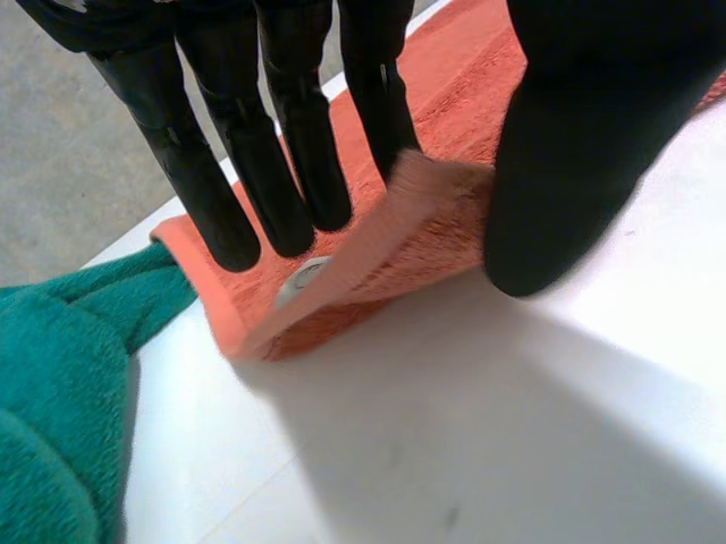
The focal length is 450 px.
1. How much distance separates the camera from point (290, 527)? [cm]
12.7 cm
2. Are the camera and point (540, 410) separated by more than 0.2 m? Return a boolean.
False
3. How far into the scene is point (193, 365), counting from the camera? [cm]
22.3 cm
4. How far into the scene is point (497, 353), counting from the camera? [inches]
5.4 in
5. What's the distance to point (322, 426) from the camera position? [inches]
5.9 in
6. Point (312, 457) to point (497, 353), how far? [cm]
6.7 cm
